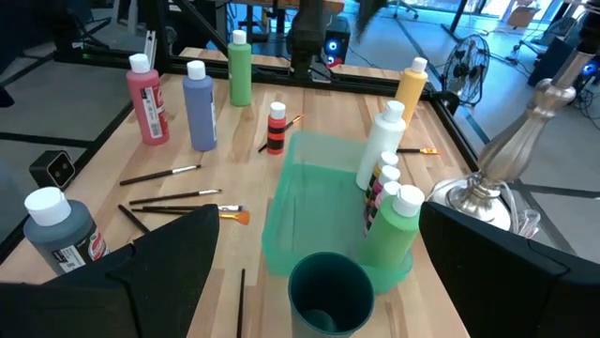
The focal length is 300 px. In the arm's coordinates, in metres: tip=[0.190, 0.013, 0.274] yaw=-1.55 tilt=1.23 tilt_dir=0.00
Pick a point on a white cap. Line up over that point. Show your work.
White cap: pixel (47, 203)
Spot straight below the gripper: below the image
Error right in the image ~ -0.217 m
Error up in the image ~ 0.103 m
Image right, in the arm's axes = (cos(yaw), sin(yaw)) = (cos(-1.55), sin(-1.55)) = (0.021, -1.000)
Image up, in the arm's axes = (-sin(yaw), cos(yaw)) = (1.000, 0.021)
Move = error right * image right + error up * image up = -0.217 * (0.021, -1.000) + 0.103 * (1.000, 0.021) = (0.098, 0.219) m
Goal = tip + move = (0.190, 0.013) + (0.098, 0.219) = (0.288, 0.232) m
Distance to move = sqrt(0.098**2 + 0.219**2) = 0.240 m
Already lined up (within 0.02 m)? 0.240 >= 0.02, so no
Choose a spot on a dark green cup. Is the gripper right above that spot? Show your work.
Dark green cup: pixel (330, 287)
Spot straight below the gripper: below the image
Error right in the image ~ 0.040 m
Error up in the image ~ 0.101 m
Image right, in the arm's axes = (cos(yaw), sin(yaw)) = (cos(-1.55), sin(-1.55)) = (0.021, -1.000)
Image up, in the arm's axes = (-sin(yaw), cos(yaw)) = (1.000, 0.021)
Move = error right * image right + error up * image up = 0.040 * (0.021, -1.000) + 0.101 * (1.000, 0.021) = (0.102, -0.038) m
Goal = tip + move = (0.190, 0.013) + (0.102, -0.038) = (0.292, -0.025) m
Distance to move = sqrt(0.102**2 + (-0.038)**2) = 0.109 m
Lined up (within 0.02 m)? 0.109 >= 0.02, so no
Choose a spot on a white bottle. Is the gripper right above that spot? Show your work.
White bottle: pixel (388, 127)
Spot straight below the gripper: below the image
Error right in the image ~ 0.133 m
Error up in the image ~ 0.310 m
Image right, in the arm's axes = (cos(yaw), sin(yaw)) = (cos(-1.55), sin(-1.55)) = (0.021, -1.000)
Image up, in the arm's axes = (-sin(yaw), cos(yaw)) = (1.000, 0.021)
Move = error right * image right + error up * image up = 0.133 * (0.021, -1.000) + 0.310 * (1.000, 0.021) = (0.313, -0.126) m
Goal = tip + move = (0.190, 0.013) + (0.313, -0.126) = (0.503, -0.113) m
Distance to move = sqrt(0.313**2 + (-0.126)**2) = 0.337 m
Lined up (within 0.02 m)? 0.337 >= 0.02, so no
